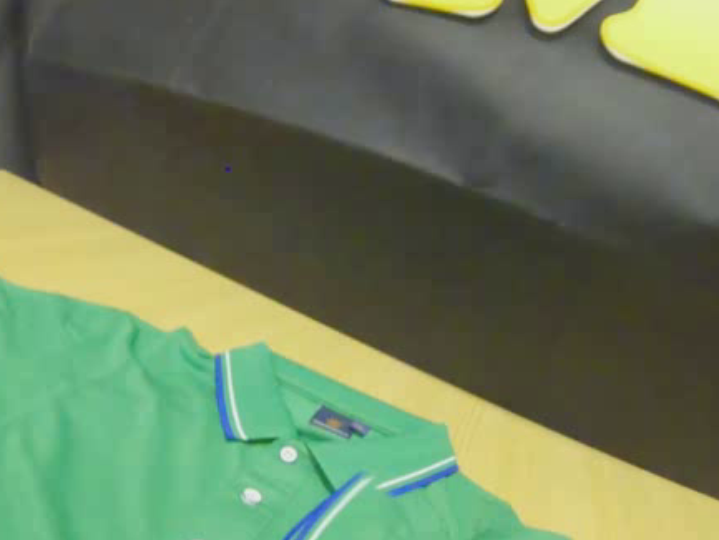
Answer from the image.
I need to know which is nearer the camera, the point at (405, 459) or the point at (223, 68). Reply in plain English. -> Closer: the point at (405, 459)
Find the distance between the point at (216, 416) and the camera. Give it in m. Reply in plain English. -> Close to 0.278 meters.
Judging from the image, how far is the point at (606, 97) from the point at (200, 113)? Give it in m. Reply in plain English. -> The distance is about 0.372 meters.
